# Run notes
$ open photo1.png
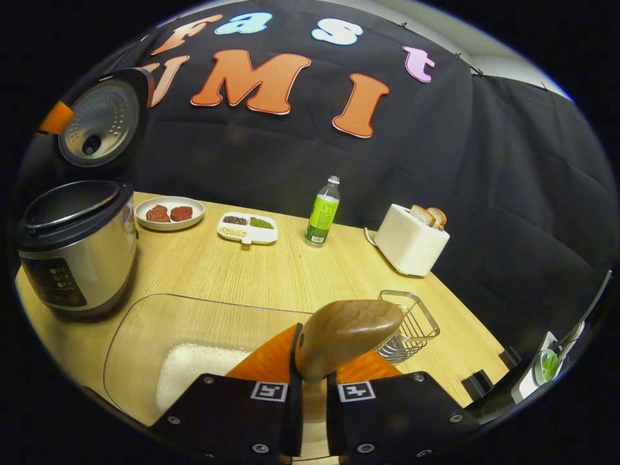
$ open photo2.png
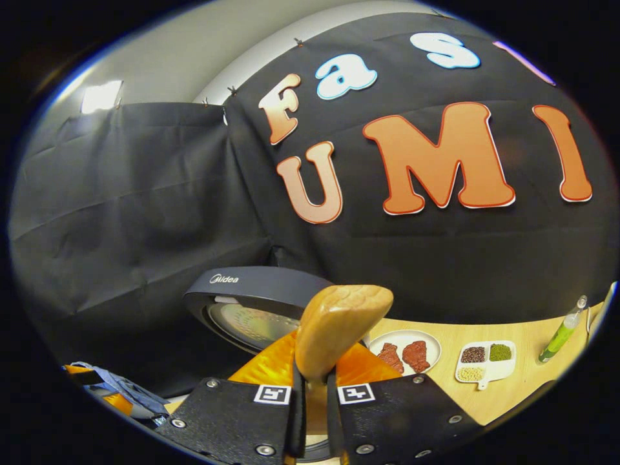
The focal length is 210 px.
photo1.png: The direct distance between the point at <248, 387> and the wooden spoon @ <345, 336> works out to 5.0 cm.
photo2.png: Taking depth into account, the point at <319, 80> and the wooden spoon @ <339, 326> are 77.9 cm apart.
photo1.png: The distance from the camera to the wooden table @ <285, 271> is 40.7 cm.
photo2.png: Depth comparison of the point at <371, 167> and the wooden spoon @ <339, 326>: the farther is the point at <371, 167>.
